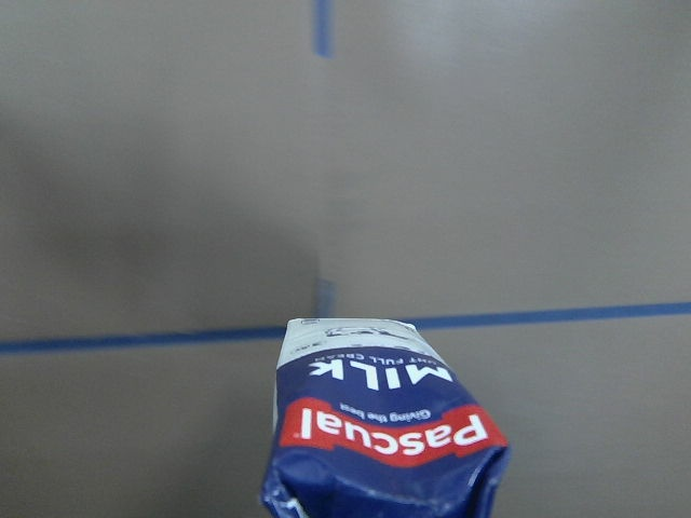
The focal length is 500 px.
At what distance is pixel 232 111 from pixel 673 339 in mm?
392

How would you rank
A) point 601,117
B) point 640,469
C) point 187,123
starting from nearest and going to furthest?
1. point 187,123
2. point 601,117
3. point 640,469

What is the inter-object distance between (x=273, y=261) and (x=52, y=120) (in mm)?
178

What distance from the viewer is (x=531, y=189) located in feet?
1.26

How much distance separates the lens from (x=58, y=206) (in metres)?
0.35

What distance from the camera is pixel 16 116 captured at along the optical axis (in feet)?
1.11

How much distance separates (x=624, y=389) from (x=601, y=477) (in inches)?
3.01

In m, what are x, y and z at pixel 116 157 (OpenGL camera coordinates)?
(-0.159, 0.073, -0.348)

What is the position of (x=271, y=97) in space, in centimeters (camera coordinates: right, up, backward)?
(-5.2, 11.5, -35.1)

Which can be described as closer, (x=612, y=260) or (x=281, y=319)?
(x=281, y=319)

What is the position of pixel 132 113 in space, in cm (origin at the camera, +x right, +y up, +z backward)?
(-14.7, 10.2, -34.5)

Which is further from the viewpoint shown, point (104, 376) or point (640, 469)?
point (640, 469)

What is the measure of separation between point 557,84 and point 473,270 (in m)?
0.15

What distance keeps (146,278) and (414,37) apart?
258 millimetres

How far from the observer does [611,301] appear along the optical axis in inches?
15.81

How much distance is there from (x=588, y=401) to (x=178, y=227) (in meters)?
0.35

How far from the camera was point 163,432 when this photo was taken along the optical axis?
0.37 meters

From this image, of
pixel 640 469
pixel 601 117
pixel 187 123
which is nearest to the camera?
pixel 187 123

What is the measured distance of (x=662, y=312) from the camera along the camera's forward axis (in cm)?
40.9

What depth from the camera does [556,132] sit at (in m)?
0.38

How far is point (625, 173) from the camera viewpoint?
393mm

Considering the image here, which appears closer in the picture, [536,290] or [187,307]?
[187,307]

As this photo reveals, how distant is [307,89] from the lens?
1.157ft
